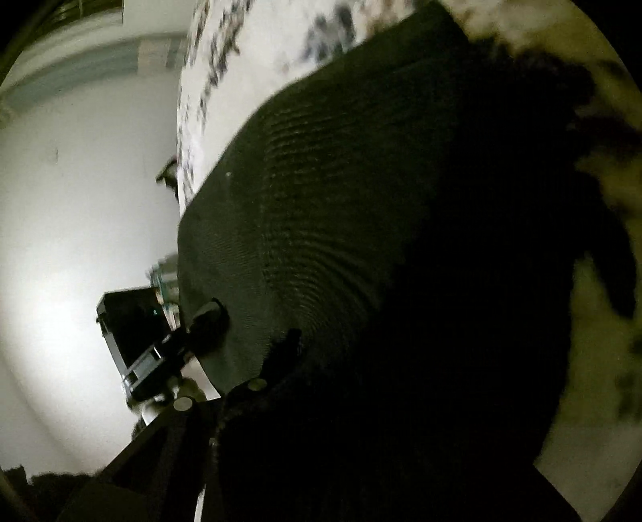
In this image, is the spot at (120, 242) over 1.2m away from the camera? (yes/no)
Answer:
yes
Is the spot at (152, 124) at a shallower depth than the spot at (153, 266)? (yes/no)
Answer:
yes
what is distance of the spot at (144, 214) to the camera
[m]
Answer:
1.60m
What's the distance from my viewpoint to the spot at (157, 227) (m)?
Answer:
1.72m
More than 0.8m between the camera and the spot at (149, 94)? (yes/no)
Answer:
yes
